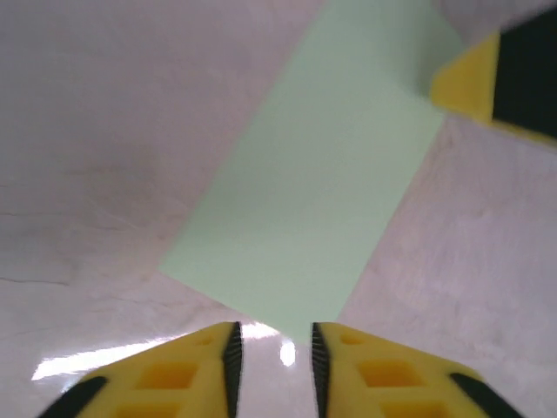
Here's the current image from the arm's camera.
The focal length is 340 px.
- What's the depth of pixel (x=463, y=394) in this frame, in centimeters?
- 5.7 cm
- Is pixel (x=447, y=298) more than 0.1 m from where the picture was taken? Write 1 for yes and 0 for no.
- 1
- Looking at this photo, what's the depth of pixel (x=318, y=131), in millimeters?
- 166 mm
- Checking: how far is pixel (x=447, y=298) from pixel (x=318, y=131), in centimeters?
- 14.0 cm
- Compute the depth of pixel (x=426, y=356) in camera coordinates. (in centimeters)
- 6.9 cm
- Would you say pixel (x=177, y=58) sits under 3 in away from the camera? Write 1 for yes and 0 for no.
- 0
